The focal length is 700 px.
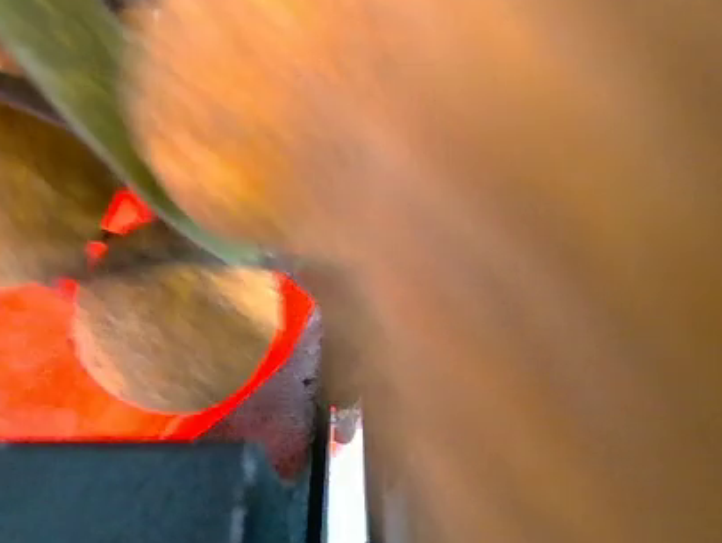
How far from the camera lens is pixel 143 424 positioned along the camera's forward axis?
11.05 inches

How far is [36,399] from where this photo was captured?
26.5 cm

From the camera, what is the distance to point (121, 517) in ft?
0.105

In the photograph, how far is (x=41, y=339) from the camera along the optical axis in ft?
0.849

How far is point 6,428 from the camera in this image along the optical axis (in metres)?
0.264

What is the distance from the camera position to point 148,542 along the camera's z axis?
0.103ft

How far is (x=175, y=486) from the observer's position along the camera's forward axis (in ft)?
0.109

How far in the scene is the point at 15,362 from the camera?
25.8cm

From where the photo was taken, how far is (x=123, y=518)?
3.2 cm

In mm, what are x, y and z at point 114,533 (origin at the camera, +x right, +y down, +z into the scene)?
(-11, 12, 31)
